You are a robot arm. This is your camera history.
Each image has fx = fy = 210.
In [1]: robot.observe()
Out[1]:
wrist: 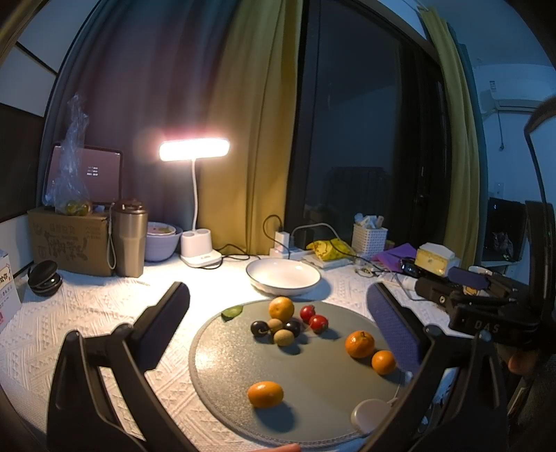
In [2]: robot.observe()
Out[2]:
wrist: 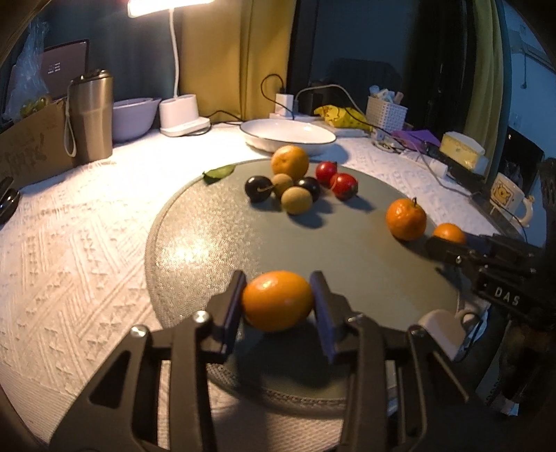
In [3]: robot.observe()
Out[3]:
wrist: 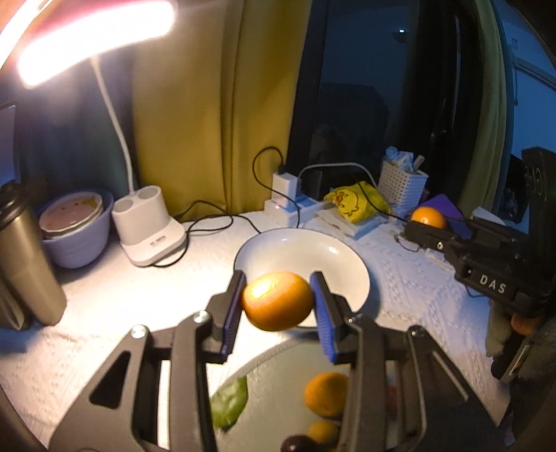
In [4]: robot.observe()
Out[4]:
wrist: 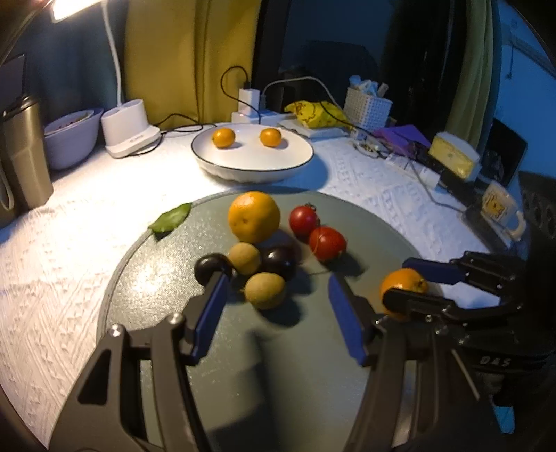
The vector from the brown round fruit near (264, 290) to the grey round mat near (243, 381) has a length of 63 mm.
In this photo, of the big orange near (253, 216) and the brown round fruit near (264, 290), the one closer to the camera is the brown round fruit.
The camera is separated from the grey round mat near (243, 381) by 103 mm.
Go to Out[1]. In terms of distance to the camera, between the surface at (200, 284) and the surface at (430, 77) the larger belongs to the surface at (430, 77).
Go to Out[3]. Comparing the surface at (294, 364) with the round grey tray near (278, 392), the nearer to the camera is the round grey tray near (278, 392).
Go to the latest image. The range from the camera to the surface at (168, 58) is 264 mm.
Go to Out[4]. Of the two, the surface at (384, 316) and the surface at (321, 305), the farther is the surface at (321, 305).
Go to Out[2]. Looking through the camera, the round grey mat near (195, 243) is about 158 mm away.
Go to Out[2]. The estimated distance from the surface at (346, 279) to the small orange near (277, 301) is 75 mm.
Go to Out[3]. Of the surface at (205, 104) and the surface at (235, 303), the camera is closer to the surface at (235, 303).
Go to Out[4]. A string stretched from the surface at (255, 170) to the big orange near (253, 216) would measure 84 mm.
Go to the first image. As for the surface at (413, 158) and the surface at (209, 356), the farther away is the surface at (413, 158).
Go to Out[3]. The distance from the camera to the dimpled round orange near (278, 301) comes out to 92 mm.
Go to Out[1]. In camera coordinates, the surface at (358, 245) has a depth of 710 mm.
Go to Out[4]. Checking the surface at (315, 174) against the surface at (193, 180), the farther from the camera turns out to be the surface at (315, 174).
